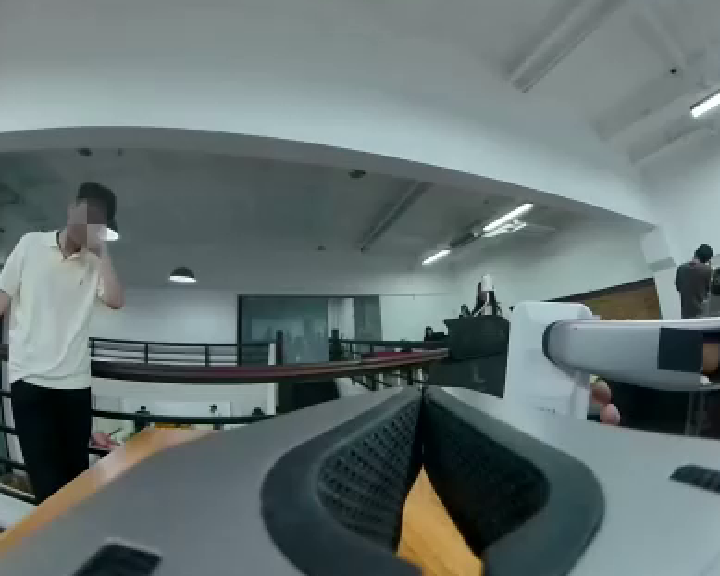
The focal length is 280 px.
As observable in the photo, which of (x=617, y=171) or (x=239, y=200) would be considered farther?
(x=239, y=200)

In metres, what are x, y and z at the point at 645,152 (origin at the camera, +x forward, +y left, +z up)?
(2.601, -4.335, 2.037)

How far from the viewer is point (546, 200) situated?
7.154 feet

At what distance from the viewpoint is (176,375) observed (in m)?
1.220

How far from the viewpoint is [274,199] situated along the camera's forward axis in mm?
4776

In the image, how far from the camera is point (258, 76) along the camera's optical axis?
59.47 inches

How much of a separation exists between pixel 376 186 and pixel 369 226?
1.591 m

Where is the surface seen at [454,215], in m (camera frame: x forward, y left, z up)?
(5.374, -1.914, 1.483)

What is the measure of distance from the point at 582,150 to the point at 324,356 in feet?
22.570

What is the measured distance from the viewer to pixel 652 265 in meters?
2.908

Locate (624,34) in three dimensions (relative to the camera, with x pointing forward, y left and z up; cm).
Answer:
(134.8, -262.0, 264.0)

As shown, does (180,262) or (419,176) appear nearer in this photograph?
(419,176)

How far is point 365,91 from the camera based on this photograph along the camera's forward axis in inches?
67.23

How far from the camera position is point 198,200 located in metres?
4.669

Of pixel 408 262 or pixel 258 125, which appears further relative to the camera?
pixel 408 262

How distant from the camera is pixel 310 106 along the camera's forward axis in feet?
5.151

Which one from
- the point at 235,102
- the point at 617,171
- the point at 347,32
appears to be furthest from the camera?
the point at 617,171

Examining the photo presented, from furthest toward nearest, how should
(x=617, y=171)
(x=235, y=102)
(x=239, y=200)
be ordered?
(x=239, y=200)
(x=617, y=171)
(x=235, y=102)

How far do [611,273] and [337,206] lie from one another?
5.232m

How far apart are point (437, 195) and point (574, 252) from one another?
297.3 cm

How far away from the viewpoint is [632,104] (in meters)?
2.124

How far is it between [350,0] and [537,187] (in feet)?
7.955

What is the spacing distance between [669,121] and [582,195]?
8.433 ft
